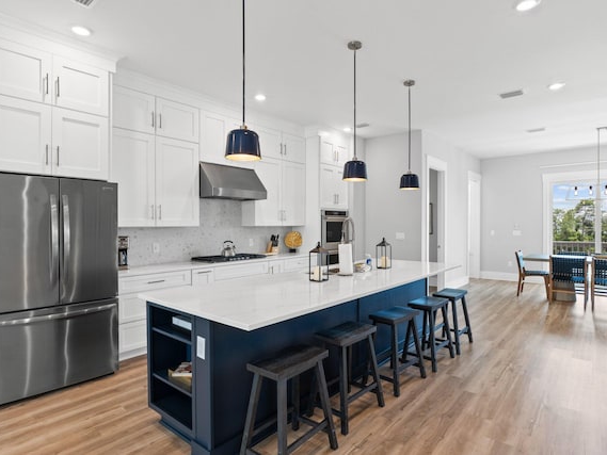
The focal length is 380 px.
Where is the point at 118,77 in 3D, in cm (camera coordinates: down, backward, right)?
(-146, -376, -179)

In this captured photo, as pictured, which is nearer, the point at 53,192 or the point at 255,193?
the point at 53,192

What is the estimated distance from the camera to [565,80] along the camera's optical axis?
12.9 feet

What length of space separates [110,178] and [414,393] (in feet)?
10.2

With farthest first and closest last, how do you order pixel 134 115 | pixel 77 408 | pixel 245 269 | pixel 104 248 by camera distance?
pixel 245 269 → pixel 134 115 → pixel 104 248 → pixel 77 408

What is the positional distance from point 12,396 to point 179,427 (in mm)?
1473

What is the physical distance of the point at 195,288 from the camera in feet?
8.51

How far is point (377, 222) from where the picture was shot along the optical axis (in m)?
6.46

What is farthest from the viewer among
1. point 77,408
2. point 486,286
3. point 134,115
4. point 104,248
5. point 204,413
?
point 486,286

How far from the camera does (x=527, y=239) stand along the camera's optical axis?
26.2ft

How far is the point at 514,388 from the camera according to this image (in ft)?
9.64

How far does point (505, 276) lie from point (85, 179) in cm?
816

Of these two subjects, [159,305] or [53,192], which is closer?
[159,305]

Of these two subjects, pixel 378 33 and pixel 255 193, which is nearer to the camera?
pixel 378 33

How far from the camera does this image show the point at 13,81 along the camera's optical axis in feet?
9.51

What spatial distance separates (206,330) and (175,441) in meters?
0.84

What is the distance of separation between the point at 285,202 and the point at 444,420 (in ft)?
11.8

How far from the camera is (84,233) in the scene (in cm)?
317

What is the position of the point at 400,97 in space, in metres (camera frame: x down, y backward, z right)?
(-1.56, -4.53, 1.17)

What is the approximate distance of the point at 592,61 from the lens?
347 centimetres

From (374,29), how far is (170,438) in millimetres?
3234

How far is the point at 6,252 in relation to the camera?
2.80m

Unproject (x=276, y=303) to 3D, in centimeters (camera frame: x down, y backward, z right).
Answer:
(43, -218, -15)
